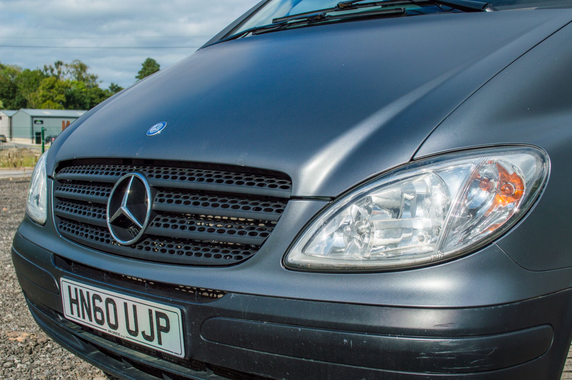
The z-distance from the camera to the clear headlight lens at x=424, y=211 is 1.7 metres.
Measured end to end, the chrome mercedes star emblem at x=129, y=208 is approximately 0.2 metres.
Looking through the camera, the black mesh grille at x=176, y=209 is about 1.9 metres away.
